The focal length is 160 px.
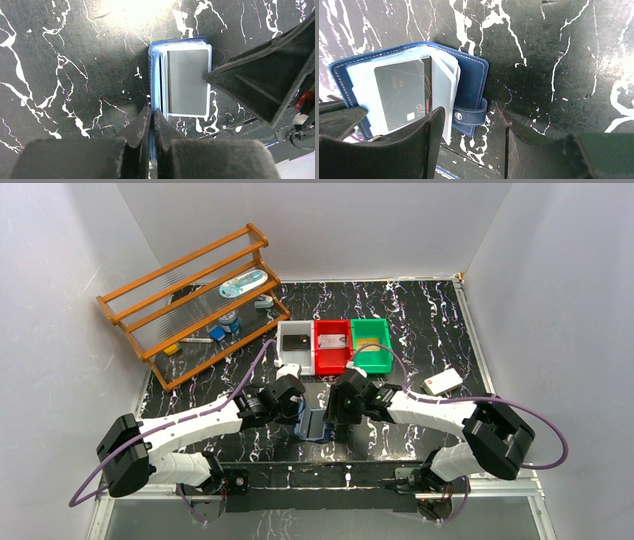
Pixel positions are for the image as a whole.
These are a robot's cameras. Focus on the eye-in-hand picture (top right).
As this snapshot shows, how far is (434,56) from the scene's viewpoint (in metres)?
0.161

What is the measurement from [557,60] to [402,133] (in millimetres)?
118

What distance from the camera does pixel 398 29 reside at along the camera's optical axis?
18.9 centimetres

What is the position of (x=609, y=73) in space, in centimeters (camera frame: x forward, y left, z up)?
(11.2, -9.4, 1.2)

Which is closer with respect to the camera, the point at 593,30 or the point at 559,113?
the point at 593,30

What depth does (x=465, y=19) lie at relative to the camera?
0.145 metres

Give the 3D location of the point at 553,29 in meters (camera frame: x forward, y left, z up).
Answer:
(0.116, -0.056, 0.045)

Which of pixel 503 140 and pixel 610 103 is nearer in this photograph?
pixel 503 140

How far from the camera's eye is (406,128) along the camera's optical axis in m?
0.091

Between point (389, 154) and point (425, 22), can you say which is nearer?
point (389, 154)

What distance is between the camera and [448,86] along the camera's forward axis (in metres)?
0.149

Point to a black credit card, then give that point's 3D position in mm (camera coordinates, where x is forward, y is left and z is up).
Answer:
(402,93), at (162, 75, -2)

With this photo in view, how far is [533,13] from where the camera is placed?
11.8 centimetres

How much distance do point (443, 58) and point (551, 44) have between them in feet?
0.317

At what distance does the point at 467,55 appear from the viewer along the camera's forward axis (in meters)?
0.158

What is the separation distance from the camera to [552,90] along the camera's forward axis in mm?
136

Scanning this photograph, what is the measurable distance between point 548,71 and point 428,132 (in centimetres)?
10.2

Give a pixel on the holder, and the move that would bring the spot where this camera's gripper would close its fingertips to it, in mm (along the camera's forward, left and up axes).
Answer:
(471,80), offset (18, -2, 29)

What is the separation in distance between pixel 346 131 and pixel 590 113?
8.49 inches
